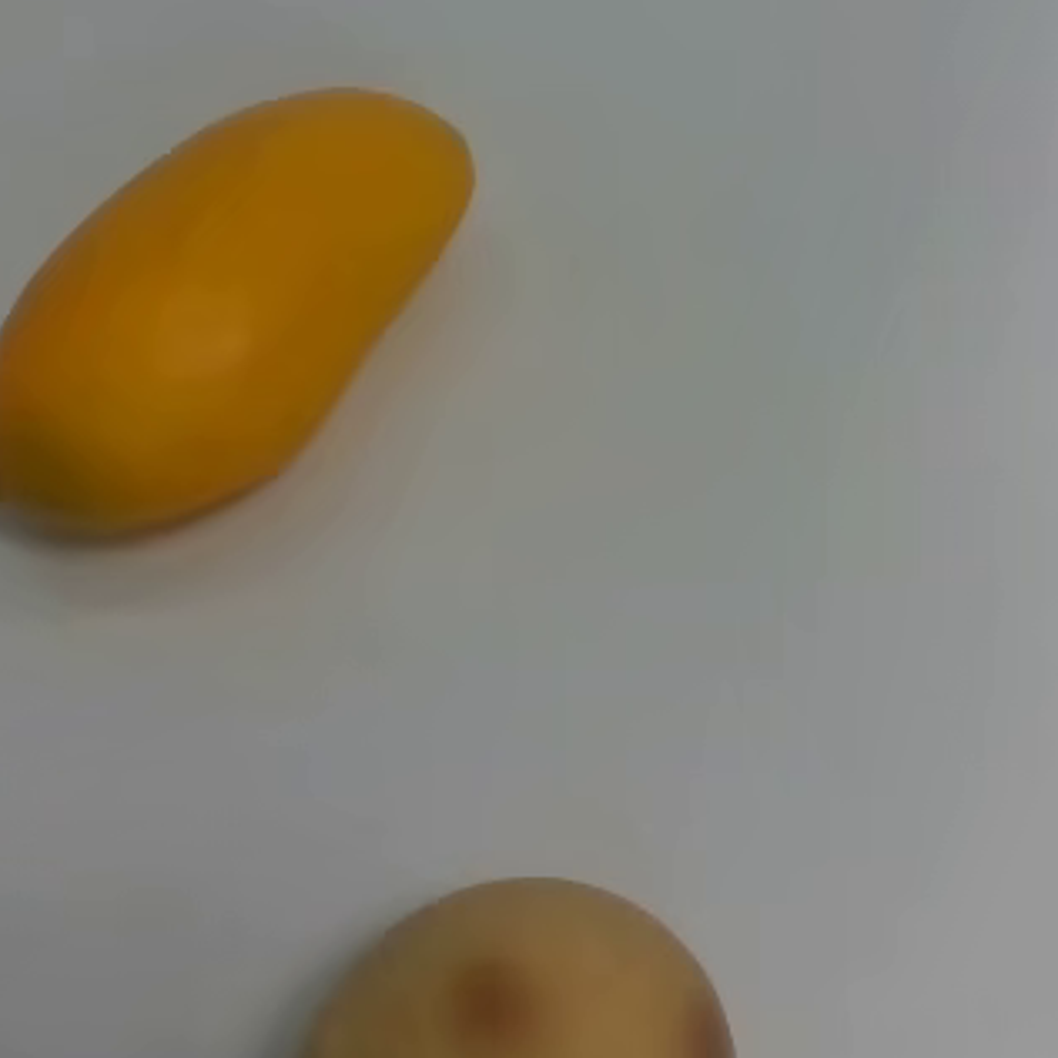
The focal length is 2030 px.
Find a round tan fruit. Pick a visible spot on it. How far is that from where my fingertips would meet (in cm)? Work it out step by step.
Where the fingertips would meet: pixel (541, 825), depth: about 12.0 cm
Round tan fruit: pixel (534, 999), depth: about 31.4 cm
Ahead = object depth - fingertip depth = 31.4 - 12.0 = 19.4 cm
Right of the fingertips: about 0.3 cm
Down from the fingertips: about 7.5 cm
Straight-line distance = sqrt(ahead^2 + right^2 + down^2) = sqrt(19.4^2 + 0.3^2 + 7.5^2) = 20.8 cm
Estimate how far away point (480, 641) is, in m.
0.406
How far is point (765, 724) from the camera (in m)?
0.393
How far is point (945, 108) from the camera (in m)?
0.485
